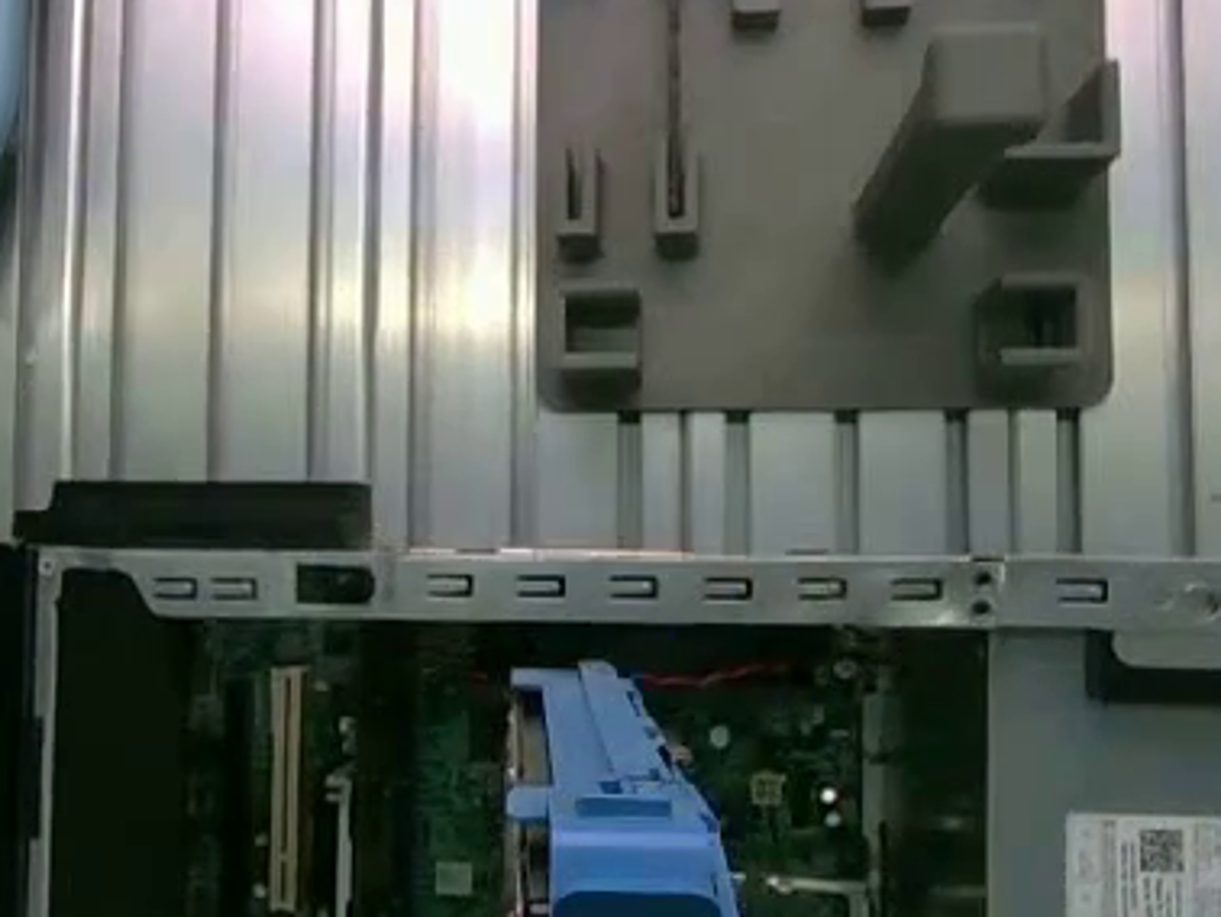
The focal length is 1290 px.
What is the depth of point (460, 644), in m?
0.467
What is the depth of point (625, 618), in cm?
30.5
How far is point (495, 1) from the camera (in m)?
0.498
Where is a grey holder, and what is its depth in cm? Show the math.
Pixel: (831, 88)
Edge pixels: (541, 103), (1119, 103)
Apparent size = 1119 - 541 = 578 px
Actual size ~ 20.3 cm
Depth = focal length * actual size / apparent size = 1290 * 20.3 / 578 = 45.3 cm
